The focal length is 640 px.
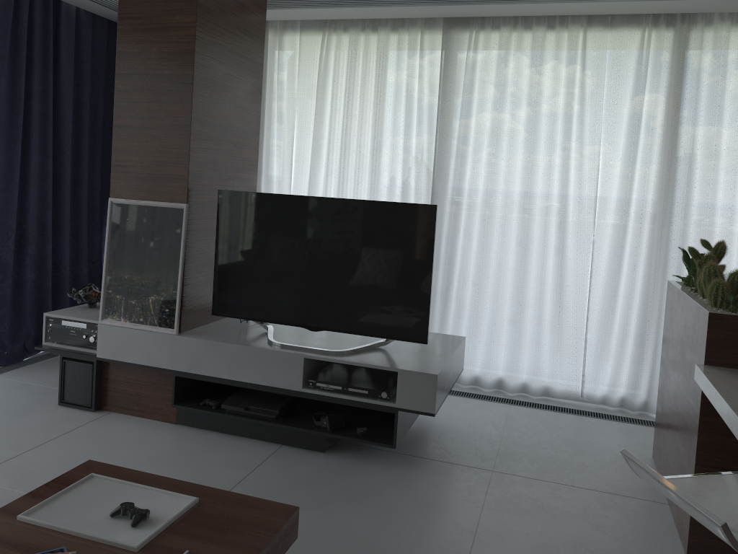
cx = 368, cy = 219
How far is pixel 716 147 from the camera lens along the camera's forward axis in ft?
12.9

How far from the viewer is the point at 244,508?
1.97 m

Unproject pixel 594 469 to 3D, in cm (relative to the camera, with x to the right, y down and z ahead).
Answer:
(114, 127, 323)

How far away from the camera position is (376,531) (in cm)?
252

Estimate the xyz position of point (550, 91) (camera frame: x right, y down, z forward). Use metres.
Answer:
(1.22, -0.86, 4.28)

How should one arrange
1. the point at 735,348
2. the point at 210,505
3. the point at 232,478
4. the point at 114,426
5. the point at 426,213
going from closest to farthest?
the point at 210,505 → the point at 735,348 → the point at 232,478 → the point at 426,213 → the point at 114,426

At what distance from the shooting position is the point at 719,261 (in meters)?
2.90

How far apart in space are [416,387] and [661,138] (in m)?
2.38

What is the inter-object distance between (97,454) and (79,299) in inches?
46.0

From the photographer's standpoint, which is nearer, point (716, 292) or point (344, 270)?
point (716, 292)

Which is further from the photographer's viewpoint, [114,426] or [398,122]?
[398,122]

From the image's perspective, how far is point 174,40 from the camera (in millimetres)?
3405

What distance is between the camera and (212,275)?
3722 millimetres

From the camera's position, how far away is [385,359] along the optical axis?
3182 mm

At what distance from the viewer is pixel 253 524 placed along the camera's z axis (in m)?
1.88

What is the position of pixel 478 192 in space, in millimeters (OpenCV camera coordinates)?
(770, -190, 4457)

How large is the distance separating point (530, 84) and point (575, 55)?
0.33 m

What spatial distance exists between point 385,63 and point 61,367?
2.88 metres

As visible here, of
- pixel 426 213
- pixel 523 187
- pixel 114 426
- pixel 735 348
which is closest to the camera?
pixel 735 348

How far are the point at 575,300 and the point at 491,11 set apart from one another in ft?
6.52

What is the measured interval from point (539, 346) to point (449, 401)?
2.38ft

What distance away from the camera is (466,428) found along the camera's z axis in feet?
12.1

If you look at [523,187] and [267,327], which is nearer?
[267,327]
